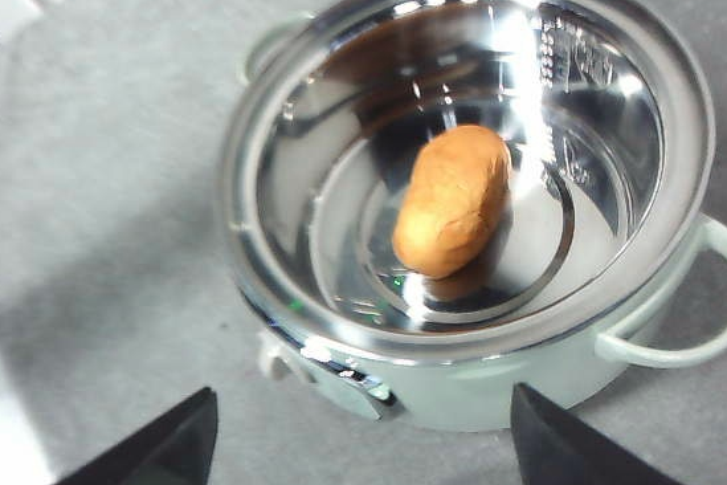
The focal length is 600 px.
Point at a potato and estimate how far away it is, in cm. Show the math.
Pixel: (452, 207)
Opposite edges: (429, 275), (477, 127)
Span in pixels = sqrt((477 - 429)^2 + (275 - 127)^2) = 156 px
Physical span: about 8.6 cm
Depth = focal length * physical span / span in pixels = 600 * 8.6 / 156 = 33.1 cm
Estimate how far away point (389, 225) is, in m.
0.388
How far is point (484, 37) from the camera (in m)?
0.353
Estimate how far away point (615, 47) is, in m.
0.306
